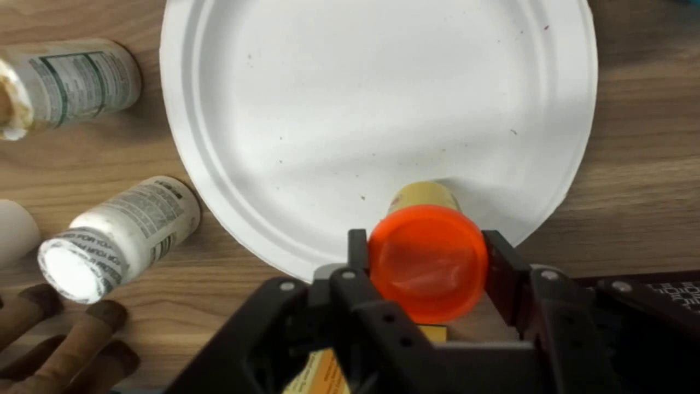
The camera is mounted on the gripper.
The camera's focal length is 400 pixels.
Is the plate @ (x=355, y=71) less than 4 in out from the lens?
No.

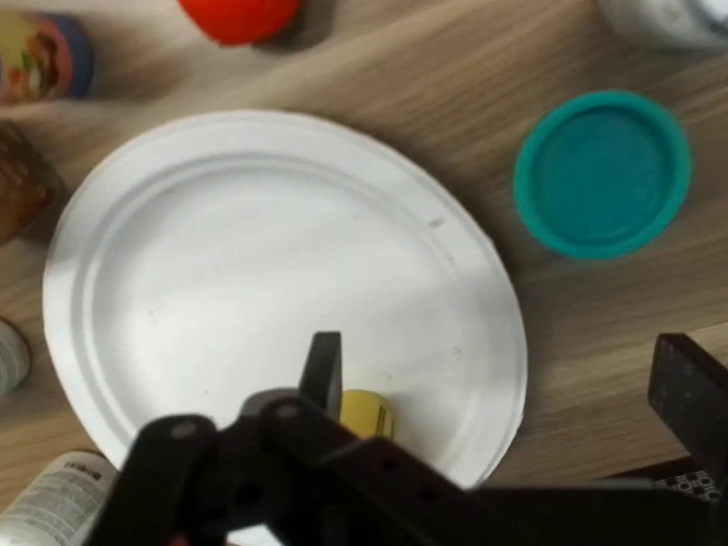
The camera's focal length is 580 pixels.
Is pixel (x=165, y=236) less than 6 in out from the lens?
No.

